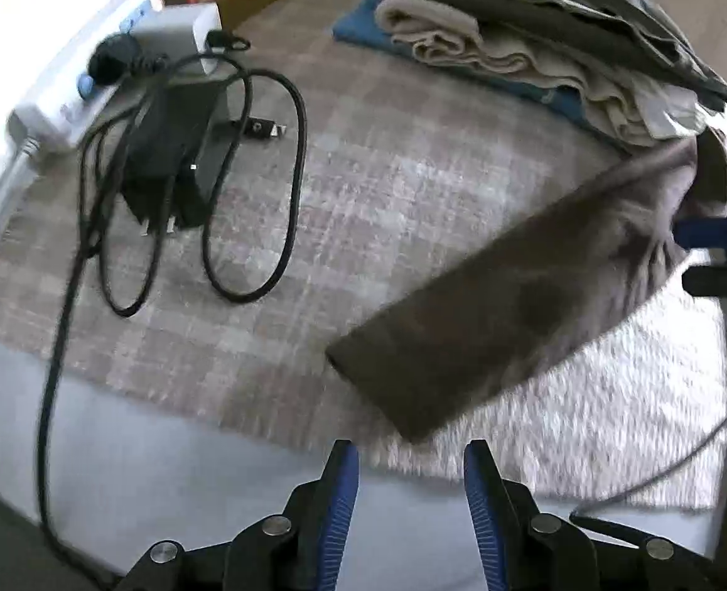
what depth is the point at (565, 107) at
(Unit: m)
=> 0.213 m
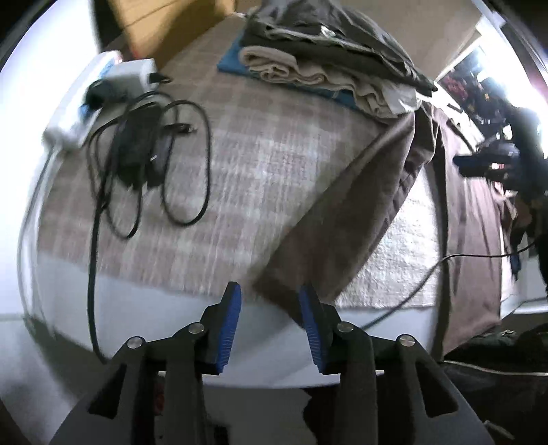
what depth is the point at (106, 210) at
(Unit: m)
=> 0.144 m
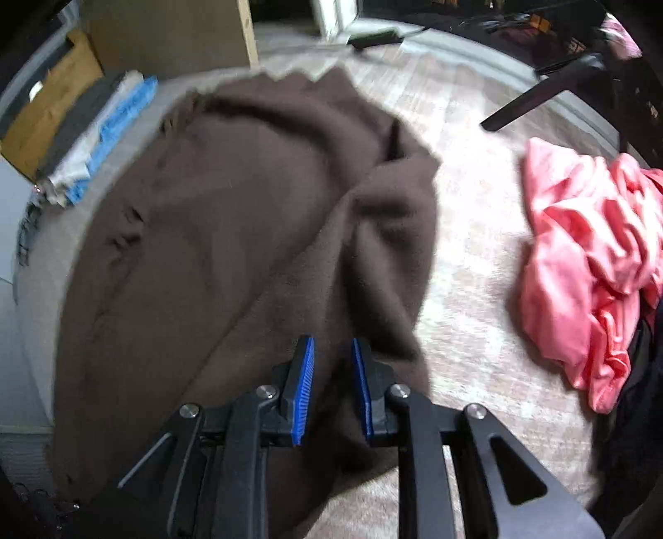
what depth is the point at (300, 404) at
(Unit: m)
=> 0.076 m
